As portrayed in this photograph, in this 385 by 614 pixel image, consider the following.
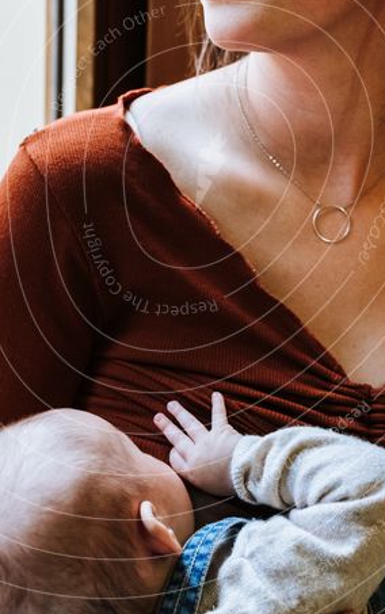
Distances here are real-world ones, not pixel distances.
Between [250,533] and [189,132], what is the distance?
0.21 meters

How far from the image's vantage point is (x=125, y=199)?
62 cm

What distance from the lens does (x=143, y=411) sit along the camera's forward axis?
2.03 feet

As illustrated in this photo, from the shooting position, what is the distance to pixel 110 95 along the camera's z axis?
2.35ft

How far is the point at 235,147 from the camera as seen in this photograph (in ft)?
2.06

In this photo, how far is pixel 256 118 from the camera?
62 centimetres

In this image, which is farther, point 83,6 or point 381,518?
point 83,6

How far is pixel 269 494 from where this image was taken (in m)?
0.57

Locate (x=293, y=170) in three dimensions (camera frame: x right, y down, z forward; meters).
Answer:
(0.05, -0.07, 0.63)

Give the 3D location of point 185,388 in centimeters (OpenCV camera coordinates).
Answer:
(0, 4, 62)

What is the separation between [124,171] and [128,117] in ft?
0.11

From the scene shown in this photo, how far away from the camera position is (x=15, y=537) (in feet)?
1.76

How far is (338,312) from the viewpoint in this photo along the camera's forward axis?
625mm

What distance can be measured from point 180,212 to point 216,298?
0.05 m

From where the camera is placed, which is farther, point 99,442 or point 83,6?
point 83,6

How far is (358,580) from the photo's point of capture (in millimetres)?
556

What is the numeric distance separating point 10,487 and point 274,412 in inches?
5.7

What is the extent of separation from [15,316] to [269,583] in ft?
0.62

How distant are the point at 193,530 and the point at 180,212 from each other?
0.16 m

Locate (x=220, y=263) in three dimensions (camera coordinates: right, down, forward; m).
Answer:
(0.01, -0.02, 0.62)
